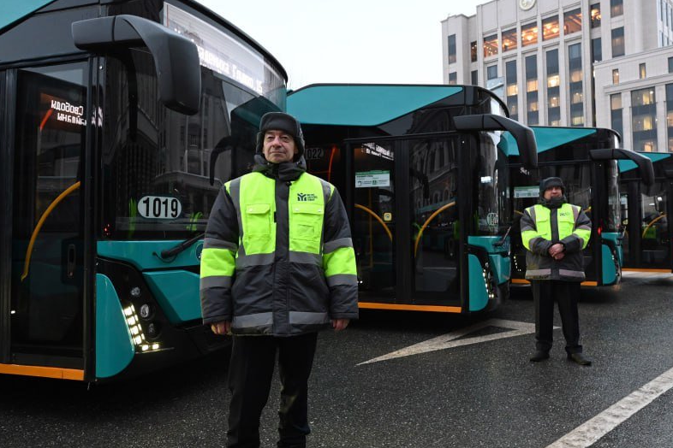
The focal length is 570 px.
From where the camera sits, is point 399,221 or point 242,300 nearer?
point 242,300

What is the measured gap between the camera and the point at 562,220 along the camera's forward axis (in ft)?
19.3

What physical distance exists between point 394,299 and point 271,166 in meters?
4.87

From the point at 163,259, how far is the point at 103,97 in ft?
3.75

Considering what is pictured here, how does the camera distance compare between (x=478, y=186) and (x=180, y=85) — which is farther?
(x=478, y=186)

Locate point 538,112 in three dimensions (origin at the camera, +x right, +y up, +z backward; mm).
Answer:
(25855, 14246, -73787)

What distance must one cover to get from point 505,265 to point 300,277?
570 centimetres

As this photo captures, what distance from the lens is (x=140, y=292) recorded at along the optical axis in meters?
3.73

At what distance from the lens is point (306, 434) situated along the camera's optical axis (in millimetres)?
2904

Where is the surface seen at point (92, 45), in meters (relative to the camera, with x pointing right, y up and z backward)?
(-1.57, 1.15, -3.65)

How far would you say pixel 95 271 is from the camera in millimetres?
3642

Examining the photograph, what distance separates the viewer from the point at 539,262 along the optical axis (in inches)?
232

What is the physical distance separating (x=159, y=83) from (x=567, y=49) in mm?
78007

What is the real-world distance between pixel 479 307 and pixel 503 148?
100 inches

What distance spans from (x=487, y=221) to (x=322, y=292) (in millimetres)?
5010

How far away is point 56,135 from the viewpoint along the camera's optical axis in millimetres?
3814

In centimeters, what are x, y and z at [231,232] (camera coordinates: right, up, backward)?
(-52, -5, -280)

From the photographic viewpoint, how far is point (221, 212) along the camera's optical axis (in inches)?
110

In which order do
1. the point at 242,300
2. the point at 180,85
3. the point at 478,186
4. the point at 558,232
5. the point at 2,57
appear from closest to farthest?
the point at 242,300, the point at 180,85, the point at 2,57, the point at 558,232, the point at 478,186

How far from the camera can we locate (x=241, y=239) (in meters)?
2.78

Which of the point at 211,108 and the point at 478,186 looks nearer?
the point at 211,108

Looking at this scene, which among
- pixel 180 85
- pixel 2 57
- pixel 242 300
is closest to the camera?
pixel 242 300

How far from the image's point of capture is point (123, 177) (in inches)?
146
